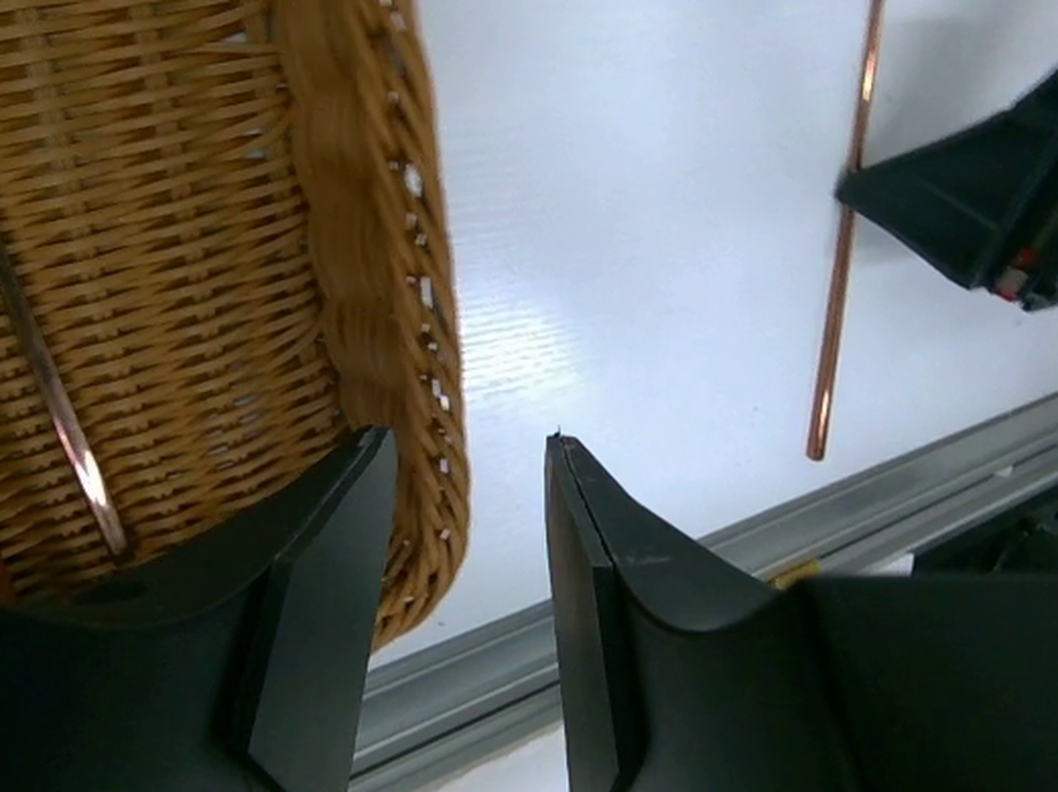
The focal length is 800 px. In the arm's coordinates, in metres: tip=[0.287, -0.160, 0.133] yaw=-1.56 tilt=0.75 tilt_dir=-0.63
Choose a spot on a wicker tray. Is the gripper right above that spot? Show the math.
Wicker tray: pixel (191, 106)
Going straight down, the gripper lands at: (297, 314)
Error right in the image: about -0.025 m
Error up in the image: about 0.060 m
Image right, in the arm's axes = (cos(yaw), sin(yaw)) = (cos(-1.56), sin(-1.56)) = (0.011, -1.000)
Image up, in the arm's axes = (-sin(yaw), cos(yaw)) = (1.000, 0.011)
Move = error right * image right + error up * image up = -0.025 * (0.011, -1.000) + 0.060 * (1.000, 0.011) = (0.060, 0.026) m
New position = tip + move = (0.287, -0.160) + (0.060, 0.026) = (0.347, -0.134) m
Length of the move = sqrt(0.060^2 + 0.026^2) = 0.065 m
Lined up (within 0.02 m)? 0.065 >= 0.02, so no
